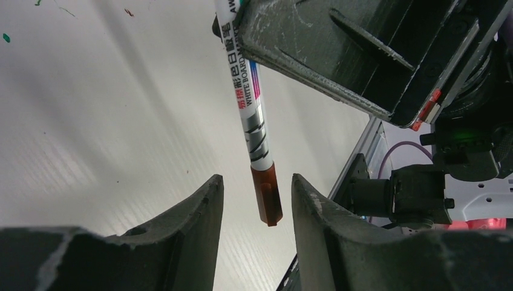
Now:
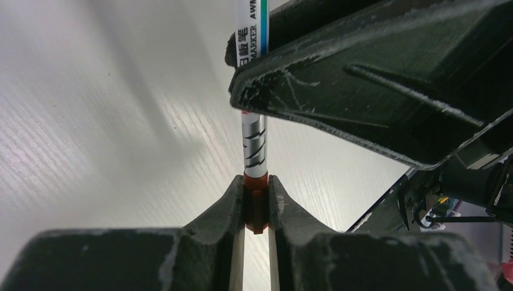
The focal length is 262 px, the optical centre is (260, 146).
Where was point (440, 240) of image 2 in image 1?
on the gripper
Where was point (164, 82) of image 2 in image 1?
[105, 138]
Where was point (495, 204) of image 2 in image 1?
[393, 212]
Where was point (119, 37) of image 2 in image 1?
[57, 97]
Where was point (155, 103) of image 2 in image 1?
[95, 159]
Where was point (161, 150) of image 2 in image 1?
[104, 206]
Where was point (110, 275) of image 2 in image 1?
on the gripper
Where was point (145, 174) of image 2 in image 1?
hidden
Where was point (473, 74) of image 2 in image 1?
moved
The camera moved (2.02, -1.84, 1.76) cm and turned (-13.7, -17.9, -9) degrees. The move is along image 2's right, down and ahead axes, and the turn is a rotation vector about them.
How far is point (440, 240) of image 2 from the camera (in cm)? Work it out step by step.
In image 1: it moves with the camera, so can't triangulate
Estimated depth ≈ 3.3 cm
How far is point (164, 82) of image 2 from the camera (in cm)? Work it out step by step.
In image 1: (105, 138)
Lens distortion: small
With the camera's turn undone = (105, 138) rotated by (13.7, 17.9, 9) degrees = (204, 62)
Parallax in x = 204 − 164 = 40 px
Pixels from centre = 204 − 260 = -56 px
Depth = (focal length × move right − pixels from centre × move ahead) ÷ parallax = (262 × 2.02 − (-56) × 1.76) ÷ 40 = (529.24 − (-98.56)) ÷ 40 = 627.8 ÷ 40 = 15.7 cm
